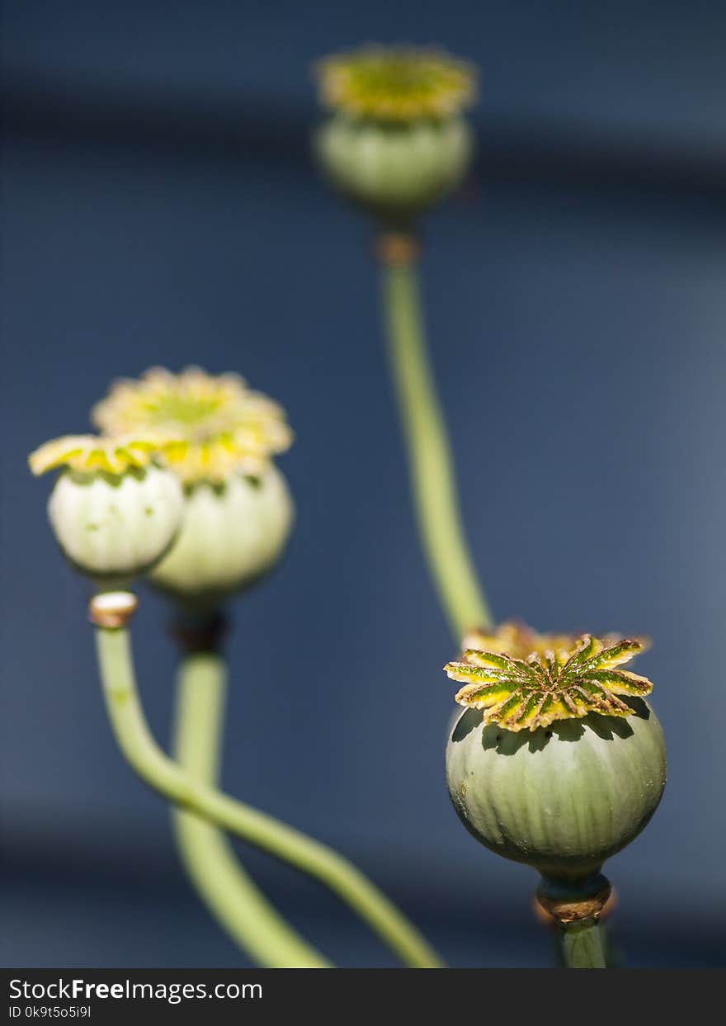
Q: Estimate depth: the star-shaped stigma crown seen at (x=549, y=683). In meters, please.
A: 0.397 m
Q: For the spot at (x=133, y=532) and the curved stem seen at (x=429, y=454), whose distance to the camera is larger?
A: the curved stem seen at (x=429, y=454)
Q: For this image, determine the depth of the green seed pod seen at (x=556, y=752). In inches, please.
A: 15.5 in
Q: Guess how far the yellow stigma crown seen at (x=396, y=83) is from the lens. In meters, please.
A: 0.535 m
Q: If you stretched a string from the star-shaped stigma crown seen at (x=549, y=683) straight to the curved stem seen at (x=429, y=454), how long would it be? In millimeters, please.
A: 135 mm
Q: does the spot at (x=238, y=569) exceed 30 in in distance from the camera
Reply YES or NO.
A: NO
